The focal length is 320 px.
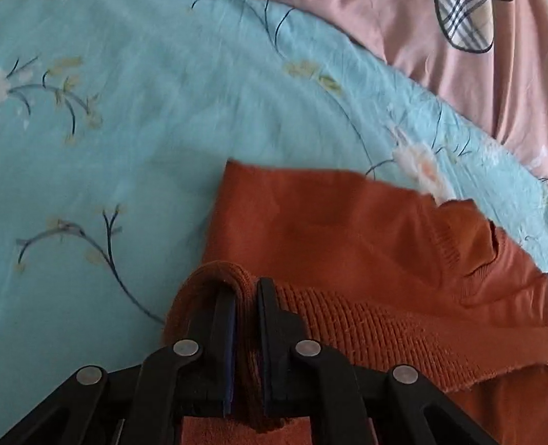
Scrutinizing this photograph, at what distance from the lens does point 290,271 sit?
0.16 meters

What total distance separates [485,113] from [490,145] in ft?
0.17

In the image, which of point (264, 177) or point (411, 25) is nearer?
point (264, 177)

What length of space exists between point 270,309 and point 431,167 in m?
0.29

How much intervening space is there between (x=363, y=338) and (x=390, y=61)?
363 mm

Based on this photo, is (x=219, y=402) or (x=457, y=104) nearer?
(x=219, y=402)

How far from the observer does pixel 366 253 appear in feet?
0.60

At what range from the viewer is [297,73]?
0.27m

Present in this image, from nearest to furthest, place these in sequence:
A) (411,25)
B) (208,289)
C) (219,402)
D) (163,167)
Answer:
(219,402), (208,289), (163,167), (411,25)

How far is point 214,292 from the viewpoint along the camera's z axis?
11.3cm

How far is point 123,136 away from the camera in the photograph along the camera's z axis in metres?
0.17

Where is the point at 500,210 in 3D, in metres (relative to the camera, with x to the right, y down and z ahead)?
(0.311, -0.010, 0.350)

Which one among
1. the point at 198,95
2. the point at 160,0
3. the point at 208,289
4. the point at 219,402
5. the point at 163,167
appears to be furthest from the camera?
the point at 160,0

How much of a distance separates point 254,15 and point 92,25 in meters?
0.16

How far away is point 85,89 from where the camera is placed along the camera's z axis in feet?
0.54

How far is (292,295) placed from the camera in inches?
4.74

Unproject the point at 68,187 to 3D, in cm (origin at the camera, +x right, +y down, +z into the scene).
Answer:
(-10.6, -1.7, 13.9)

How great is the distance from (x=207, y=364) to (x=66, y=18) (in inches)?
10.72

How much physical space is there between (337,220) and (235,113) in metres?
0.10

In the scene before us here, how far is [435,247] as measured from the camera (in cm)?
21.6

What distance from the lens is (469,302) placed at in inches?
9.70

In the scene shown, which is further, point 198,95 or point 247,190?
point 198,95

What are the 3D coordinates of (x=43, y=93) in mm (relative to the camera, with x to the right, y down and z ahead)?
(-146, -81, 150)
